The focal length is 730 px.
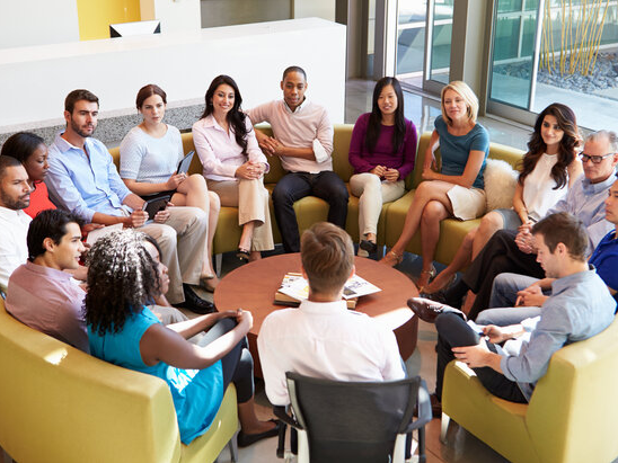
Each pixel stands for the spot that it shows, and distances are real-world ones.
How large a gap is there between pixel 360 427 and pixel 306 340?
0.31 m

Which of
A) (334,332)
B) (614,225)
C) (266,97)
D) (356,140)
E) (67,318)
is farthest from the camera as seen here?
(266,97)

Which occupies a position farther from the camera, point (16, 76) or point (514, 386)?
point (16, 76)

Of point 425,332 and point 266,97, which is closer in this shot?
point 425,332

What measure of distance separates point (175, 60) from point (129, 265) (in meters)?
4.11

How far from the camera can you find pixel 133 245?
2.50 meters

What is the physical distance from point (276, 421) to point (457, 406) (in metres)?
0.78

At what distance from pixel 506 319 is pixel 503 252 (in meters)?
0.70

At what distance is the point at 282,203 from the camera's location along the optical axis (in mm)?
4678

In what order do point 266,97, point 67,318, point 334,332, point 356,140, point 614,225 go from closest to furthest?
point 334,332
point 67,318
point 614,225
point 356,140
point 266,97

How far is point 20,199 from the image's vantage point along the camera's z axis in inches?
132

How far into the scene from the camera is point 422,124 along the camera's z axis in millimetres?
7917

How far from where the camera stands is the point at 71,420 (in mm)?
2505

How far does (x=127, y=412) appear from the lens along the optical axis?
2358 mm

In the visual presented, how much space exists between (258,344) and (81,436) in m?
0.70

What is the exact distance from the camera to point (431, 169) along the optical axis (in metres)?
4.75

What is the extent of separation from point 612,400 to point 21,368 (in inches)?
83.9

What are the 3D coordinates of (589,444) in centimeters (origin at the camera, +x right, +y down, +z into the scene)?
(103, 78, 268)

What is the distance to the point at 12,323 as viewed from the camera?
2670 millimetres

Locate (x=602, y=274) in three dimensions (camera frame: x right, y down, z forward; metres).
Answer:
(1.23, 0.18, 3.06)

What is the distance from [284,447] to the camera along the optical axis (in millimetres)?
2630

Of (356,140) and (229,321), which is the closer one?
(229,321)

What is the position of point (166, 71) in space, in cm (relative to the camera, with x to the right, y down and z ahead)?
(-121, -136, 620)
